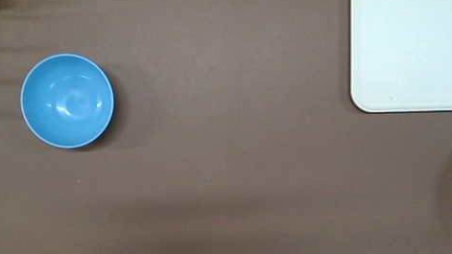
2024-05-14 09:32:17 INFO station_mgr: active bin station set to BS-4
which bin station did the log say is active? The active bin station is BS-4.
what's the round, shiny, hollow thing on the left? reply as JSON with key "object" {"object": "bowl"}
Not the length, the width: how wide is the bowl @ column 67, row 101, in centimeters? 13.3 cm.
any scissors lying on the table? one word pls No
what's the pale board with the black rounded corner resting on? The pale board's visible corner is rounded, but it's mostly pale with only a thin dark edge, and it's on a brown surface.
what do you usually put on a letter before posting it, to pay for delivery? A postage stamp
